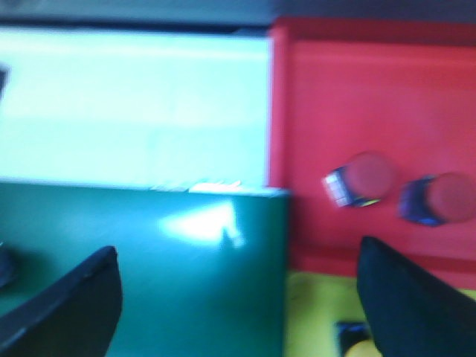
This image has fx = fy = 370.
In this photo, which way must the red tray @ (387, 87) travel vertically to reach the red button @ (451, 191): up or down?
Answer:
Down.
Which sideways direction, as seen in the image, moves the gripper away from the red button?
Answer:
Left.
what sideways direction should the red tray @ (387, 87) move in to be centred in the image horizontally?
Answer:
Left.
